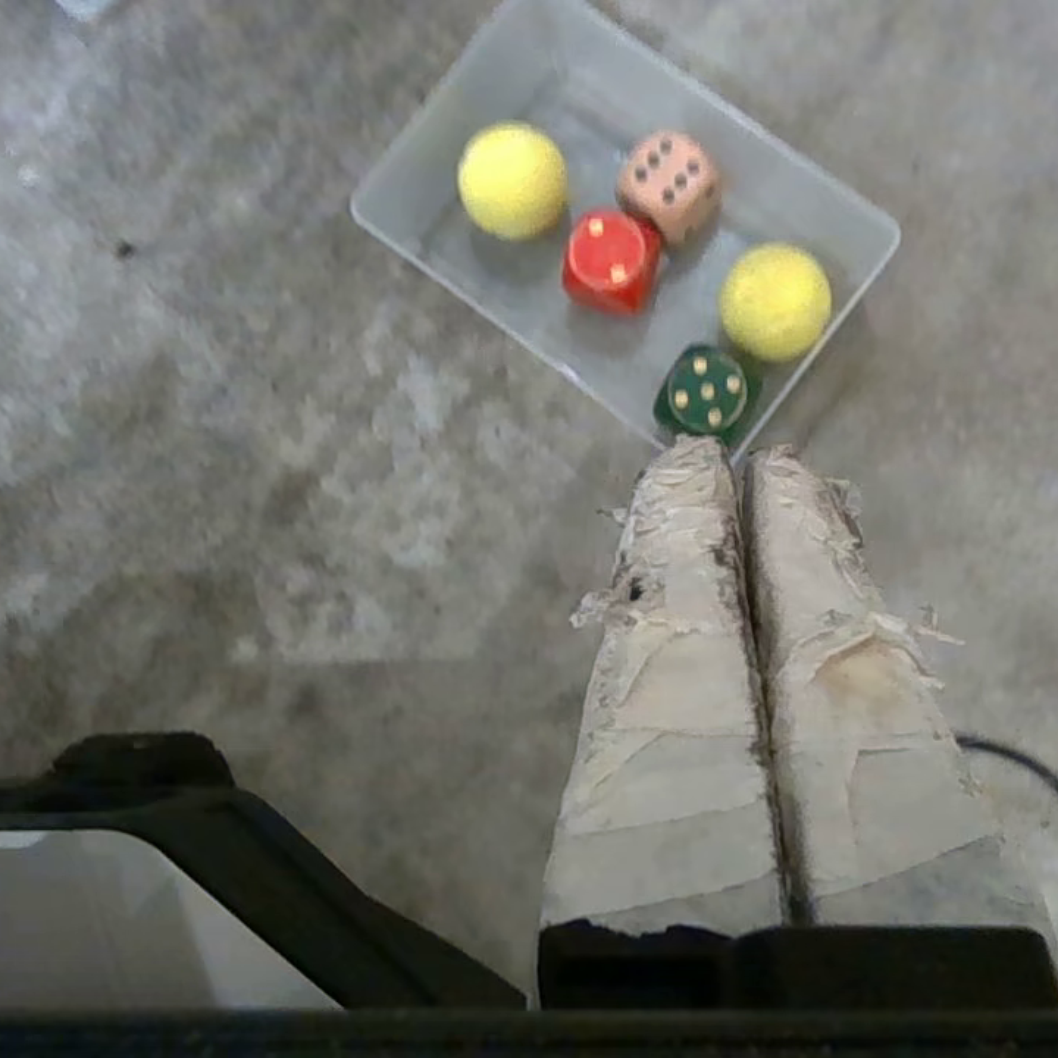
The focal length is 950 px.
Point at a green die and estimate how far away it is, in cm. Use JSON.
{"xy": [709, 393], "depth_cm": 53.5}
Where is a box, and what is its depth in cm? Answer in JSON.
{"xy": [548, 74], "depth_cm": 60.9}
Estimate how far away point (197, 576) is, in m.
0.603
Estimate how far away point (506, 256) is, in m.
0.598
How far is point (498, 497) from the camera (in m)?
0.593
